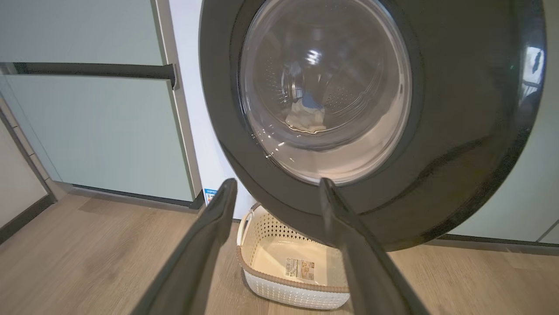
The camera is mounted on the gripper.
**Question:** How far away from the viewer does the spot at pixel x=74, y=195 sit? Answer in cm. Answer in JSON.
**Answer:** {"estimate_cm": 88}

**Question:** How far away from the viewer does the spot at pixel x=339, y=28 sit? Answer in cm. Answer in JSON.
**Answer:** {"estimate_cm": 38}

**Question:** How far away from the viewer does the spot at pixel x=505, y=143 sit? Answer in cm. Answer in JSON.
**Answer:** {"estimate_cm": 17}

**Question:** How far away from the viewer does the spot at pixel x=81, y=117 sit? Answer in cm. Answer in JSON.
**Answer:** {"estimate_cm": 57}

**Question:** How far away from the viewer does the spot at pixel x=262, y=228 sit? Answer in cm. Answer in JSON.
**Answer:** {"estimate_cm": 64}

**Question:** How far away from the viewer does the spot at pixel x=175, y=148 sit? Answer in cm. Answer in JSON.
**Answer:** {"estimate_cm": 58}

